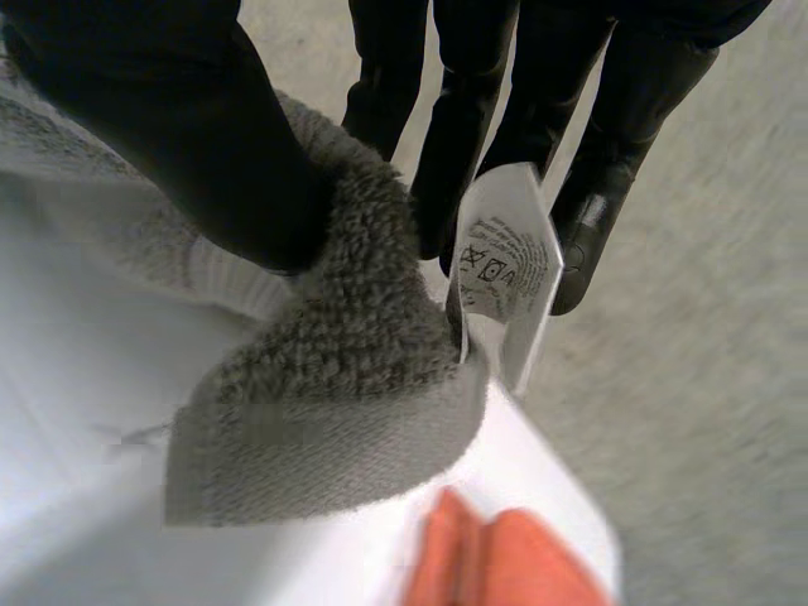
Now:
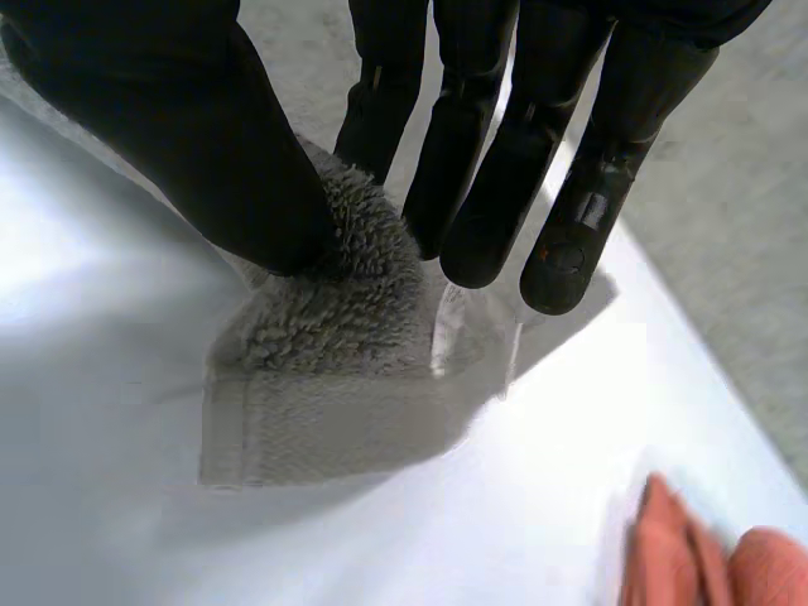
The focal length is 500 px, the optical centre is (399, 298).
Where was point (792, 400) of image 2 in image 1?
[566, 427]
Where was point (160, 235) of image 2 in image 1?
[115, 372]
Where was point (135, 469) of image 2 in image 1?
[118, 497]
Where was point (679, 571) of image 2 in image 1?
[450, 536]
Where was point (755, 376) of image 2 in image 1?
[542, 414]
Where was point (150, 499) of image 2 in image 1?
[127, 511]
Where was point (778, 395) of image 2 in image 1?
[558, 425]
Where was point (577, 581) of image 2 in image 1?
[384, 550]
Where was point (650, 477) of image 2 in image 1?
[444, 488]
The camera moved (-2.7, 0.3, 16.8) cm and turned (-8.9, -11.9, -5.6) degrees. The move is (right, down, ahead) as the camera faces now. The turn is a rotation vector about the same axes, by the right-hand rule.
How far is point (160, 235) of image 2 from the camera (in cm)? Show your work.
Same point in image 1: (115, 372)
Lens distortion: small
With the camera's turn undone = (115, 372) rotated by (8.9, 11.9, 5.6) degrees = (239, 270)
Parallax in x = 239 - 160 = 79 px
Pixels from centre = 239 - 399 = -160 px
Depth = (focal length * move right - pixels from centre * move ahead) / parallax = (500 * (-2.7) - (-160) * 16.8) / 79 = (-1350 - (-2688)) / 79 = 1338 / 79 = 16.9 cm
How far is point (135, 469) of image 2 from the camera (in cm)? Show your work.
Same point in image 1: (118, 497)
Lens distortion: small
With the camera's turn undone = (118, 497) rotated by (8.9, 11.9, 5.6) degrees = (239, 379)
Parallax in x = 239 - 135 = 104 px
Pixels from centre = 239 - 399 = -160 px
Depth = (focal length * move right - pixels from centre * move ahead) / parallax = (500 * (-2.7) - (-160) * 16.8) / 104 = (-1350 - (-2688)) / 104 = 1338 / 104 = 12.9 cm
